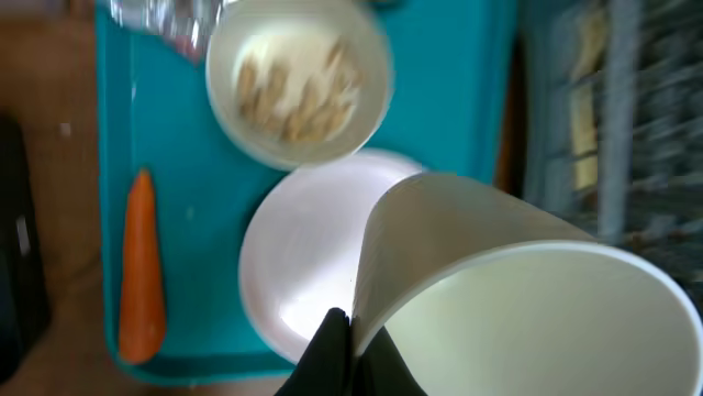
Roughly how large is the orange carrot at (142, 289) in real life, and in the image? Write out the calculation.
True size ≈ 14.0 cm
Endpoints: (142, 169), (142, 362)
Apparent size = 362 - 169 = 193 px
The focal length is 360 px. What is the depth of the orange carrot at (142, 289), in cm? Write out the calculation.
Depth = focal length * true size / apparent size = 360 * 14.0 / 193 = 26.1 cm
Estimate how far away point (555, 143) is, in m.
0.277
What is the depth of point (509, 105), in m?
0.314
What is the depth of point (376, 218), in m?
0.147
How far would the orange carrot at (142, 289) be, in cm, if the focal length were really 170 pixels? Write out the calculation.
Depth = focal length * true size / apparent size = 170 * 14.0 / 193 = 12.3 cm
